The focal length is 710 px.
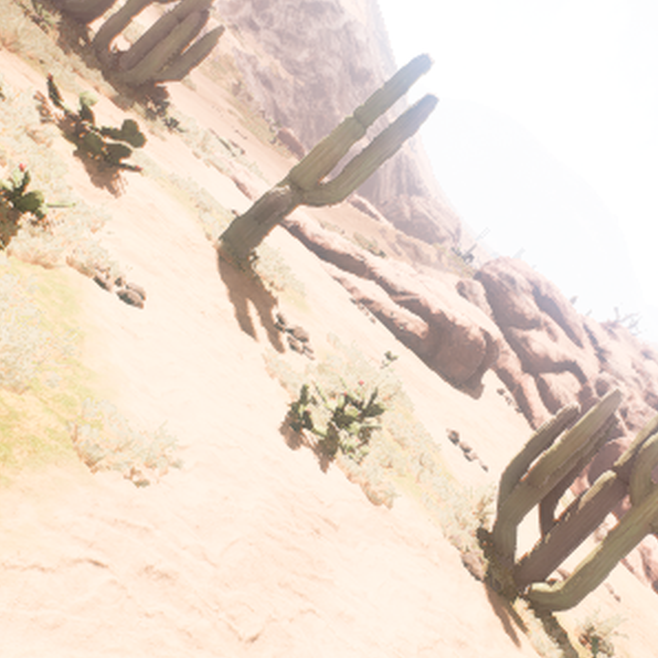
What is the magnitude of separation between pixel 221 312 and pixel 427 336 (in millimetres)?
7991

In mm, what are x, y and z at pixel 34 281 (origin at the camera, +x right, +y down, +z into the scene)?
(-1764, -295, 4785)

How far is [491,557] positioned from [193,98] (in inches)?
689

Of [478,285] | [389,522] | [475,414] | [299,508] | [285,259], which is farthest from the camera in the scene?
[478,285]

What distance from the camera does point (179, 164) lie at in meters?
11.7

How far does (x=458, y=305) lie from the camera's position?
641 inches

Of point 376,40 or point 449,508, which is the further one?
point 376,40

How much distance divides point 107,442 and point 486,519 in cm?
550

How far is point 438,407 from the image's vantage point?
1195 cm

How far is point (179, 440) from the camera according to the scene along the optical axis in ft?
15.2

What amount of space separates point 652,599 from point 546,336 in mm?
8752

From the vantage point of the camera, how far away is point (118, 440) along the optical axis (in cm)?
393

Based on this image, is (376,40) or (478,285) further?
(376,40)

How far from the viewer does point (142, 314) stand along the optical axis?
5.80 m

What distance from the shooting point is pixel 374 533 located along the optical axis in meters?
5.72

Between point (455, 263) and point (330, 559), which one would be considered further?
point (455, 263)

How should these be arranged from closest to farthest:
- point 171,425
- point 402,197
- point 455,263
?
point 171,425 → point 455,263 → point 402,197

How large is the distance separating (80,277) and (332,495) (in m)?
2.47

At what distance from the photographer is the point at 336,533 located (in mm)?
5192

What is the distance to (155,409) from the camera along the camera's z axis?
4762mm

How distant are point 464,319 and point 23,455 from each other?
495 inches

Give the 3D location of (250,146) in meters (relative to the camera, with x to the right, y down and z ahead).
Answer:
(-2.19, -5.56, 22.31)

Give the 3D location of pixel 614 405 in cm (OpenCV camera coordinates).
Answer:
(287, 76, 668)
